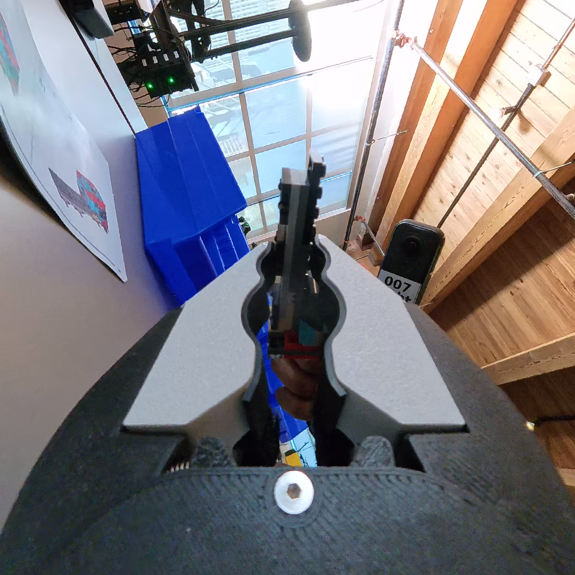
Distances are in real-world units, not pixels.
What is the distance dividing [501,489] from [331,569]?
3.2 centimetres

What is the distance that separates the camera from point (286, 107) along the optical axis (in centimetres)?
319.7

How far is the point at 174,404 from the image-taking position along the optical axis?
6.9 centimetres

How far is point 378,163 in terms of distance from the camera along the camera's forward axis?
4.314m

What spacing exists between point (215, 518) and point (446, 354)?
0.060 m

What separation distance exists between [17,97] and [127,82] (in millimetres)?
1612

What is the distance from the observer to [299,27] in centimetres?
227.8

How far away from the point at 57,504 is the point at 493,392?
0.277ft

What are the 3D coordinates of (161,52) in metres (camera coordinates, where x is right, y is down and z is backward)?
(-0.503, -0.945, -1.259)

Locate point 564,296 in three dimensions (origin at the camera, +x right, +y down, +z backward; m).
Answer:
(2.440, 0.064, -2.800)

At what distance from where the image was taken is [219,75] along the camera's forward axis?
2.699 metres

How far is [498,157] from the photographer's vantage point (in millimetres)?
2923

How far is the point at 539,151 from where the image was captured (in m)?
2.216

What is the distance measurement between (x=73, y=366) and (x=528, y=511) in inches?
6.11

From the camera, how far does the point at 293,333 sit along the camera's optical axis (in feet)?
0.485

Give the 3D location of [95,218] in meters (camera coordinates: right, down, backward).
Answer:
(-0.126, -0.046, -0.213)

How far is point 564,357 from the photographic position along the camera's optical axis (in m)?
2.681

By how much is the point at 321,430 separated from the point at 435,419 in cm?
18.7
